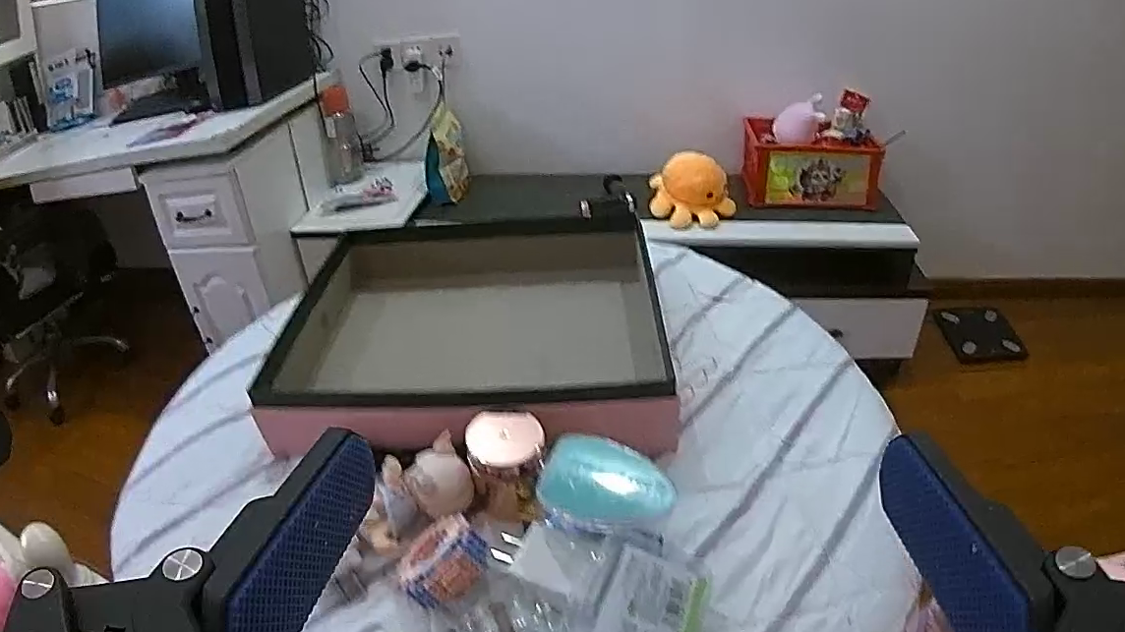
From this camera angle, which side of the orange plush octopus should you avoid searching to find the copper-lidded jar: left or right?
right
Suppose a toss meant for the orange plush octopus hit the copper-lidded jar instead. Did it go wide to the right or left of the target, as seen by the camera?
left
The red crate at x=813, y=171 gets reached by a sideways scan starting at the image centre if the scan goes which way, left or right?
right
